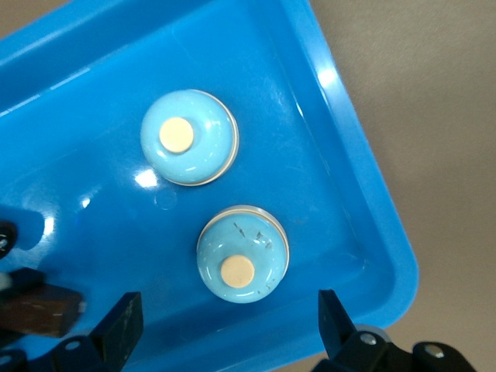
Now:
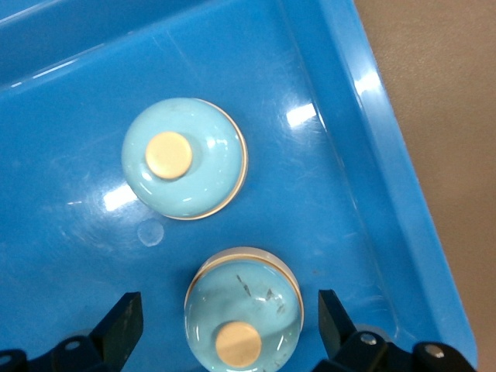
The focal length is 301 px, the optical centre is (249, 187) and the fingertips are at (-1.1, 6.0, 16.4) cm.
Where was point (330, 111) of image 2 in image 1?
[300, 93]
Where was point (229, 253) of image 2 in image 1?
[228, 209]
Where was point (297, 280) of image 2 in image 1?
[284, 229]
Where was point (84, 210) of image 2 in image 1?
[113, 184]
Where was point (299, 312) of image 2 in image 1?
[283, 249]
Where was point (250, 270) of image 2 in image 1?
[244, 219]
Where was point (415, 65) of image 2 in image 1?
[369, 49]
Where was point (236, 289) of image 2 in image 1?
[233, 233]
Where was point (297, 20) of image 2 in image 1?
[270, 20]
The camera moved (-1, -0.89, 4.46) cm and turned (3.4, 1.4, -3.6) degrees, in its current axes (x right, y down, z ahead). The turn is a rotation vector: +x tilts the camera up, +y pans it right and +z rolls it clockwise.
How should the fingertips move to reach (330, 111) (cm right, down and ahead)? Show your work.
Match in image 1: (300, 93)
Lens distortion: small
With the camera's turn undone = (300, 93) rotated by (-3.4, -1.4, 3.6) degrees = (297, 116)
Parallax in x = 297 - 330 = -33 px
Pixels from centre = 297 - 249 = 48 px
Depth = (focal length × move right - pixels from centre × move ahead) / parallax = (301 × (-1) - 48 × 4.46) / (-33) = (-301 - 214.08) / (-33) = -515.08 / (-33) = 15.6 cm
Right of the camera = (x - centre x) × depth / focal length = (330 - 249) × 15.6 / 301 = 4.2 cm
Down from the camera = (y - centre y) × depth / focal length = (111 - 187) × 15.6 / 301 = -3.9 cm
Offset = (right, down, depth) - fingertips = (4.2, -3.9, 15.6) - (-1.1, 6.0, 16.4) = (5.3, -9.9, -0.8) cm
If I closed now, would that point be between the fingertips? no
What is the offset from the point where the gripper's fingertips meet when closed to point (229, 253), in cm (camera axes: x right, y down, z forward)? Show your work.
Match in image 1: (228, 209)
Lens distortion: small
With the camera's turn undone = (228, 209) rotated by (-3.4, -1.4, 3.6) degrees = (219, 226)
Parallax in y = 226 - 253 = -27 px
Pixels from centre = 226 - 187 = 39 px
Depth = (focal length × move down - pixels from centre × move ahead) / parallax = (301 × (-0.89) - 39 × 4.46) / (-27) = (-267.89 - 173.94) / (-27) = -441.83 / (-27) = 16.4 cm
Right of the camera = (x - centre x) × depth / focal length = (229 - 249) × 16.4 / 301 = -1.1 cm
Down from the camera = (y - centre y) × depth / focal length = (253 - 187) × 16.4 / 301 = 3.6 cm
Offset = (right, down, depth) - fingertips = (-1.1, 3.6, 16.4) - (-1.1, 6.0, 16.4) = (0.0, -2.4, 0.0) cm
If I closed now, would that point be between the fingertips? no
